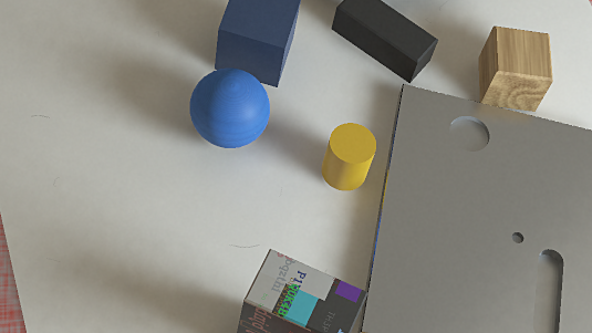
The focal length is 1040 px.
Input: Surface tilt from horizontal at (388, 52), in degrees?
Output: 90
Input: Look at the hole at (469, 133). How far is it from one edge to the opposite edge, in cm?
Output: 2.2
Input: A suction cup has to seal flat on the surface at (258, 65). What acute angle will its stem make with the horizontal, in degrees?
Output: 0
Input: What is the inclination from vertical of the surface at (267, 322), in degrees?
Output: 0
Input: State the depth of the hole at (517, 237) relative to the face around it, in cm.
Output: 0.3
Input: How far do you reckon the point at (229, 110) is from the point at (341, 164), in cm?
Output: 6.0
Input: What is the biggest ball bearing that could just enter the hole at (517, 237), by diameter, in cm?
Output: 0.6
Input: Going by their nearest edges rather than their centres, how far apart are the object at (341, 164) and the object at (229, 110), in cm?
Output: 3.2
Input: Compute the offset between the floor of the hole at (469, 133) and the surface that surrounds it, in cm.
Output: 0.3
